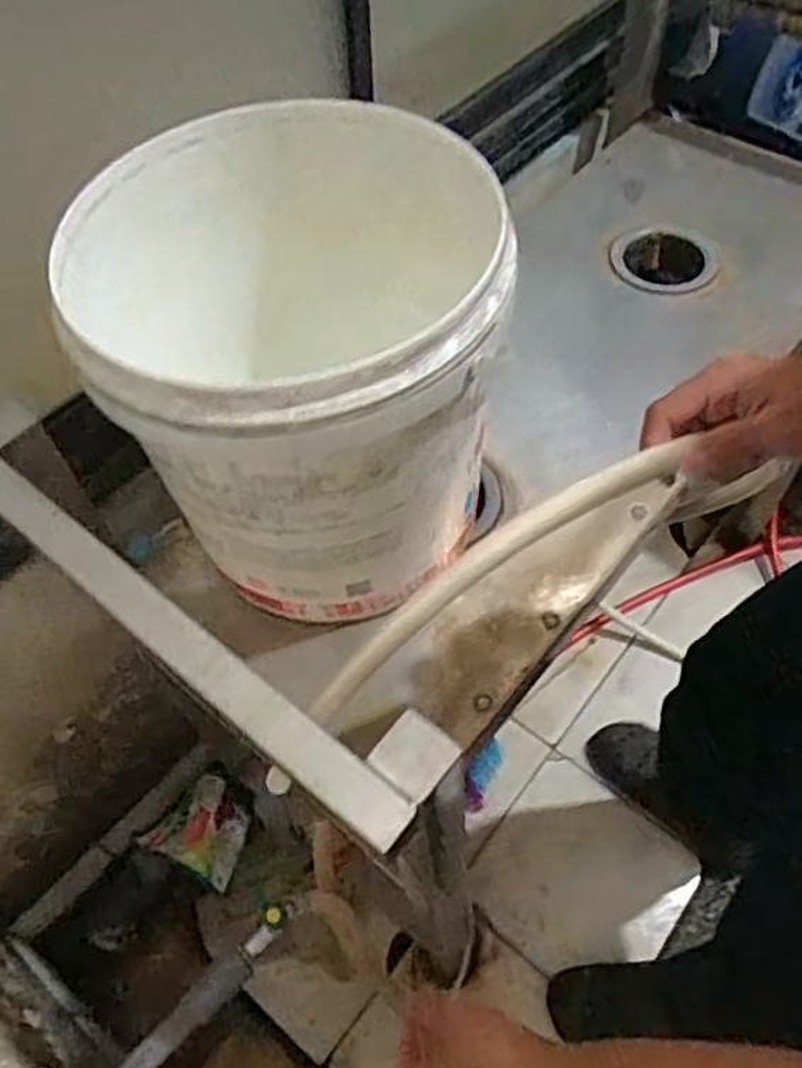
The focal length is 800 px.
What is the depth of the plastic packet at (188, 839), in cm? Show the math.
Opposite edges: (230, 778), (179, 865)
Physical span ≈ 16.2 cm
Apparent span = √((230 − 179)² + (865 − 778)²) = 101 px
Depth = focal length × physical span / apparent span = 800 × 16.2 / 101 = 128.3 cm
